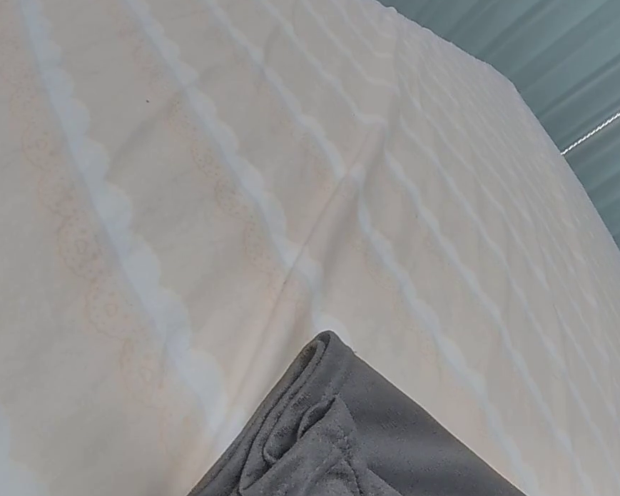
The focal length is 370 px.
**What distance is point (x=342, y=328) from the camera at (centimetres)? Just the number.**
19.2

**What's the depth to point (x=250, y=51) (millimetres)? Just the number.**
295

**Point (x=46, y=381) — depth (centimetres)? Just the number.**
11.2

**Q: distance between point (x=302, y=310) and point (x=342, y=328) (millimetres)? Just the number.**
26

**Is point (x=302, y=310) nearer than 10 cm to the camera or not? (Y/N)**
N.

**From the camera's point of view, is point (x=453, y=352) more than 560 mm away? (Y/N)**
N.

